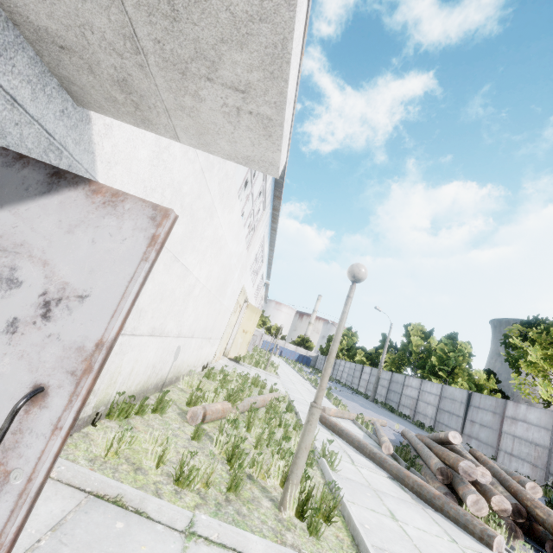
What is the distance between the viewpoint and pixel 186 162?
371 centimetres

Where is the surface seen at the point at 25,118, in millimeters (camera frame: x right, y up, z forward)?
(-1496, 940, 1647)

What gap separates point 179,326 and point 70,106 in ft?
15.6

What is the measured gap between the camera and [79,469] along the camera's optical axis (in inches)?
104

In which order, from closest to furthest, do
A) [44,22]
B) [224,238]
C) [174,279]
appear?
[44,22]
[174,279]
[224,238]

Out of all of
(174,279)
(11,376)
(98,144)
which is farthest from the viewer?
(174,279)

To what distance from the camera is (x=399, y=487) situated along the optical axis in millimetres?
6008

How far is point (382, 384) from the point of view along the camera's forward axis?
31906mm

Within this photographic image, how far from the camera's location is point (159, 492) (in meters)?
2.96

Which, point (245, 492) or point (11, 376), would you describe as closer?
point (11, 376)

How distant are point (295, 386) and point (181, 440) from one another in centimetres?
1398

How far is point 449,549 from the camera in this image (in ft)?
13.5

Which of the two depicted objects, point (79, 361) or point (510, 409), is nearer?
point (79, 361)

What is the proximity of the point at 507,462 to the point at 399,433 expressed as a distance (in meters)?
6.91

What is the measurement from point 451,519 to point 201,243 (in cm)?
696

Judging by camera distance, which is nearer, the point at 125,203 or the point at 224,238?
the point at 125,203

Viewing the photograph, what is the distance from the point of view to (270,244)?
733 inches

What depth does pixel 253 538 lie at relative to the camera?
260cm

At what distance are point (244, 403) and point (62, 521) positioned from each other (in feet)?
16.3

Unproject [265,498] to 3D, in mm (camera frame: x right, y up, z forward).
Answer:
(-142, -2912, 3633)

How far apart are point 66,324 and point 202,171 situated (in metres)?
3.66

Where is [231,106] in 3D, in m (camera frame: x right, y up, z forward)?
(-0.23, 0.88, 1.43)

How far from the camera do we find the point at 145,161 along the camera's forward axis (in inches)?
113
